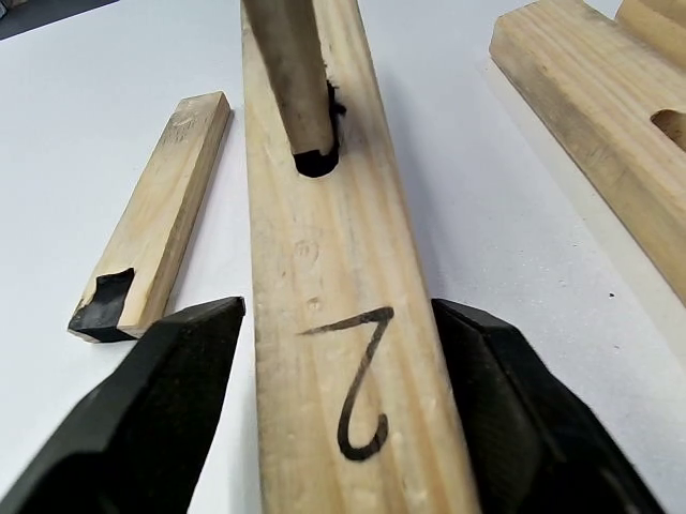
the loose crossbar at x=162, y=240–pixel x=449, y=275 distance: 10.9 centimetres
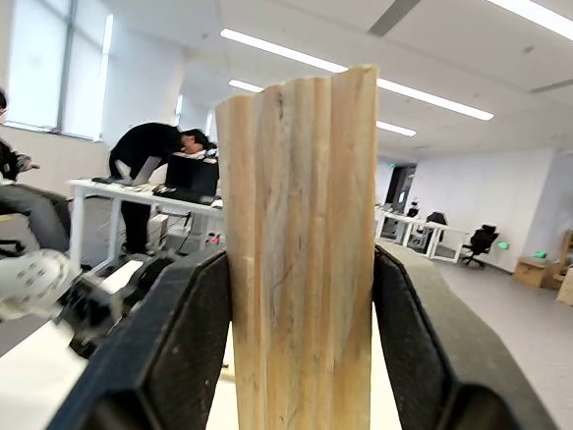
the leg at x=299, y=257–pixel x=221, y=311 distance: 2.7 centimetres
